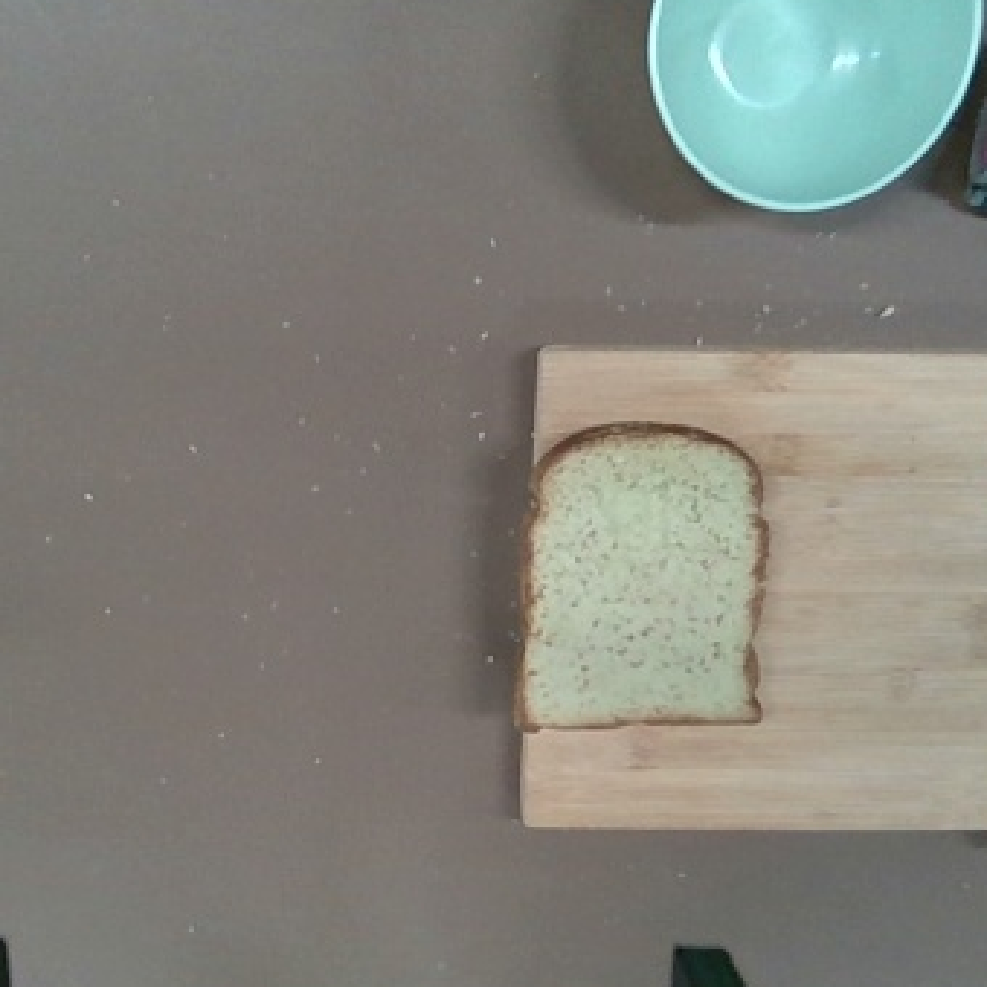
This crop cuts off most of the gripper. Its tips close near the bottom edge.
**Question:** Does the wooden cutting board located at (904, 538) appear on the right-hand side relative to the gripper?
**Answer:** Yes.

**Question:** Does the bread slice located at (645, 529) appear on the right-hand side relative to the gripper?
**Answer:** Yes.

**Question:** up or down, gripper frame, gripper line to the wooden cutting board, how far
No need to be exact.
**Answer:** 32 mm up.

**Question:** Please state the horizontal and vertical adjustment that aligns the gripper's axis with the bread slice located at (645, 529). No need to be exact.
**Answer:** 110 mm right, then 37 mm up.

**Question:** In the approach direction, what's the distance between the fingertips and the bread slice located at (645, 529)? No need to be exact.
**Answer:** 333 mm.

